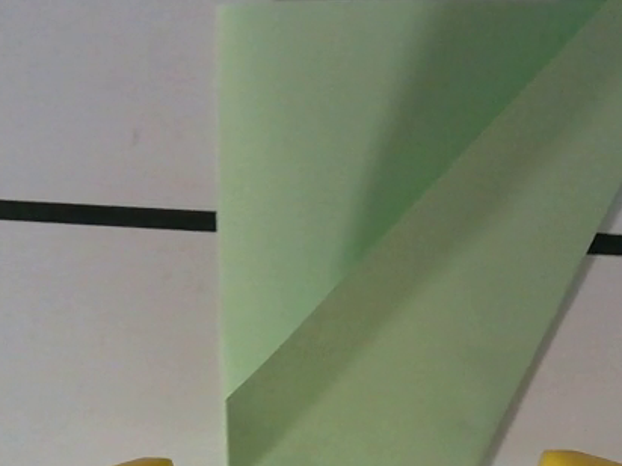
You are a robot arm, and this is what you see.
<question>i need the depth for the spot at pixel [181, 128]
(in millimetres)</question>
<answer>113mm.</answer>
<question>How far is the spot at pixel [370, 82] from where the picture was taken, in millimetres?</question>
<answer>106mm.</answer>
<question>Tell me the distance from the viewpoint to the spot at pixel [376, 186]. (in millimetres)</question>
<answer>108mm.</answer>
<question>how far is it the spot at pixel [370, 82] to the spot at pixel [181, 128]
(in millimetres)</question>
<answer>36mm.</answer>
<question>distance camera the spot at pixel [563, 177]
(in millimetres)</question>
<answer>101mm.</answer>
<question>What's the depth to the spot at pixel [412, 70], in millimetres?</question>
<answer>105mm.</answer>
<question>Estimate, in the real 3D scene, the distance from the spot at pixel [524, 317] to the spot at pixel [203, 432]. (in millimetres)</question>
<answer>66mm.</answer>
